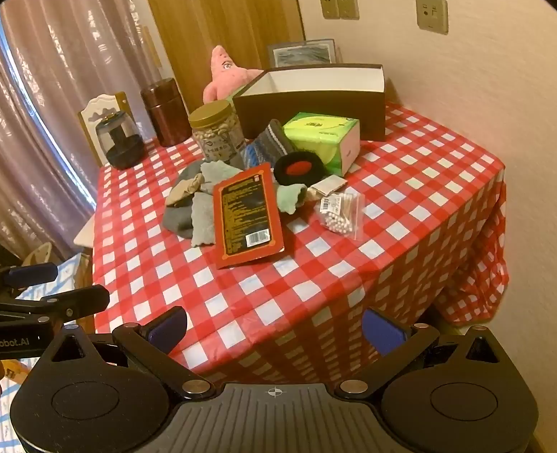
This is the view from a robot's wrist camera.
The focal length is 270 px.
the spot at pixel <72, 146> distance to camera (cm): 129.8
the spot at pixel <121, 267> z distance from camera (cm): 42.9
spatial distance the spot at pixel <329, 170> to the spot at pixel <320, 51> (cm): 54.3
shallower of the spot at pixel <289, 284> and the spot at pixel <329, 170>: spot at pixel <289, 284>
depth separation the spot at pixel <308, 296> to the spot at pixel <320, 51> (cm): 41.5
estimated 3D distance, the spot at pixel <308, 296> to the spot at pixel <289, 284> (cm): 3.5
distance from the spot at pixel <121, 267> to the spot at pixel <72, 146> (cm): 147.9
